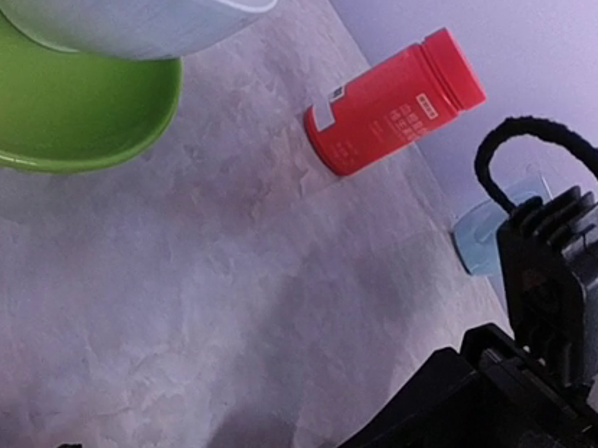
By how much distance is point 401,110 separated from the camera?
11.35 inches

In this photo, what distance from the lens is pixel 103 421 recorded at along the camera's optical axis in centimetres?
12.2

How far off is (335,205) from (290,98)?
0.248ft

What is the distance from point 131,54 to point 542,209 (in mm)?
124

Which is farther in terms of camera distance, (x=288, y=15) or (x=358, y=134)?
(x=288, y=15)

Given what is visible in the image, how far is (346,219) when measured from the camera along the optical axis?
308 millimetres

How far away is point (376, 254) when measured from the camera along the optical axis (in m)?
0.33

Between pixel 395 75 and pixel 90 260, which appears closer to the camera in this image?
pixel 90 260

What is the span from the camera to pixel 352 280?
280mm

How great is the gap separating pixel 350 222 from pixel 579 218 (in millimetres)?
203

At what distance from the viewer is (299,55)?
0.37 m

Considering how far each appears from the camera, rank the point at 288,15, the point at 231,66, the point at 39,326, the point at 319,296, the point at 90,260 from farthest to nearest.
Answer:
1. the point at 288,15
2. the point at 231,66
3. the point at 319,296
4. the point at 90,260
5. the point at 39,326

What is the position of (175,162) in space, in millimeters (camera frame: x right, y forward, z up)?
(-49, 196, 24)

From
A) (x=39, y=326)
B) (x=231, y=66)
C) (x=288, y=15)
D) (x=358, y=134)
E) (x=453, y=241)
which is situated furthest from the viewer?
(x=453, y=241)

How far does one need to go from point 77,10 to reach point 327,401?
0.18m

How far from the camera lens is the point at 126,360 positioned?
138 mm

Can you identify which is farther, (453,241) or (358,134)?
(453,241)

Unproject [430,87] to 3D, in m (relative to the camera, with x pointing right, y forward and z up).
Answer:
(0.075, 0.278, 0.078)

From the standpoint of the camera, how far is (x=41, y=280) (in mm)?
125

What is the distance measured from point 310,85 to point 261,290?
20.2cm

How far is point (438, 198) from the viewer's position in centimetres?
54.3

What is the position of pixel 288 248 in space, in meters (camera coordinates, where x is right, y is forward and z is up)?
(-0.005, 0.240, -0.012)
